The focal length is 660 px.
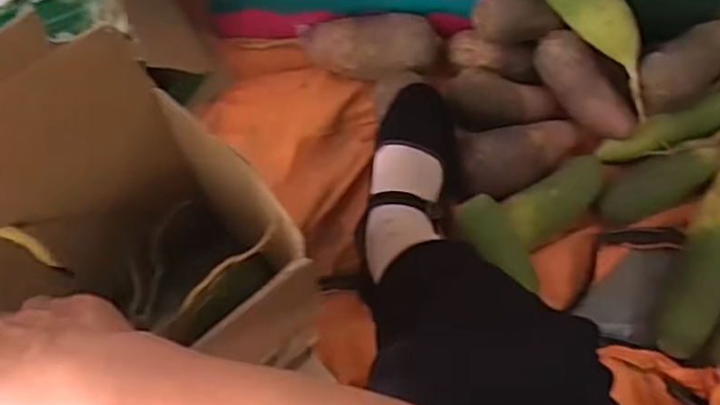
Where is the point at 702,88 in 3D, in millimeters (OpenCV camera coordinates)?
(379, -127, 719)

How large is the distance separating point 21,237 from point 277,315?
15.7 cm

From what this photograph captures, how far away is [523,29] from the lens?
0.749 metres

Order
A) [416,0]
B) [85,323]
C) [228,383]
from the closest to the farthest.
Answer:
[228,383], [85,323], [416,0]

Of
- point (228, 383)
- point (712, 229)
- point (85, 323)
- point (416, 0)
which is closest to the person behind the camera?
point (228, 383)

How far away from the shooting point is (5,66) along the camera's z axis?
0.298m

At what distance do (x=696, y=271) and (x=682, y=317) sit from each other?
0.051 m

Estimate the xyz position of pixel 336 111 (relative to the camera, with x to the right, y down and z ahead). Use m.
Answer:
(-0.029, -0.113, 0.816)

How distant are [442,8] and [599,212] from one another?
296 mm

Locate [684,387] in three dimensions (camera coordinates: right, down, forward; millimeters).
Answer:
(339, 193, 678)

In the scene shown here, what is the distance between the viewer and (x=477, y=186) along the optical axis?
718 millimetres

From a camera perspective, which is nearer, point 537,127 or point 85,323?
point 85,323

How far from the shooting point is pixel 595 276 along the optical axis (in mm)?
728

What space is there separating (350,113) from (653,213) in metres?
0.375

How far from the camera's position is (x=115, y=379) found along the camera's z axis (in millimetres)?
248

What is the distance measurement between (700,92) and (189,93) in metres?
0.584

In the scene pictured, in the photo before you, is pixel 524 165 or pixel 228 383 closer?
pixel 228 383

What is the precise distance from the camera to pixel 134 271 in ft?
1.708

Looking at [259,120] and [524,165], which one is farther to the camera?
[259,120]

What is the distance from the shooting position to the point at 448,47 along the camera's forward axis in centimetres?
81.2

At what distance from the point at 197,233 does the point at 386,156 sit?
0.716 feet

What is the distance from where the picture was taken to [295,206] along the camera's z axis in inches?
28.68

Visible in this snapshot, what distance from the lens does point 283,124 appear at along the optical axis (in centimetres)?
80.0
